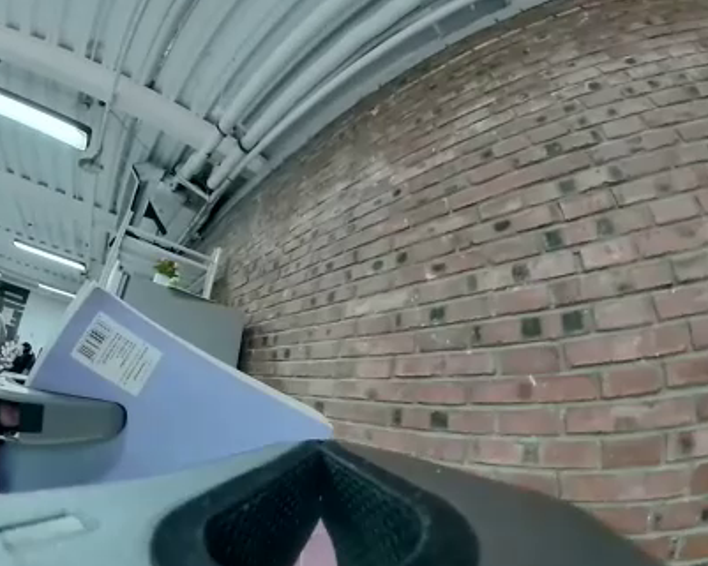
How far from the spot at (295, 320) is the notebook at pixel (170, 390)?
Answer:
around 30.7 inches
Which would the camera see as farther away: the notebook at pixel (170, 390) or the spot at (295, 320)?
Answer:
the spot at (295, 320)
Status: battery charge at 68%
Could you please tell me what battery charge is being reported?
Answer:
It is 68%.
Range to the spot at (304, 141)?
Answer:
around 58.5 inches
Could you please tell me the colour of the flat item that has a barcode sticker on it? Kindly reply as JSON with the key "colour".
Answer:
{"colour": "lavender blue"}
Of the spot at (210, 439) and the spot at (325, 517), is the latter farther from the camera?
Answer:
no
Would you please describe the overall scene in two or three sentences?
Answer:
The photo shows an indoor space with a large brick wall on the right and a white corrugated ceiling with pipes and strip lights above. At the left, a flat item with a white barcode label is near a grey gripper-like part, with a small plant on a white shelf or frame behind it. Dark gripper parts are visible at the bottom edge.
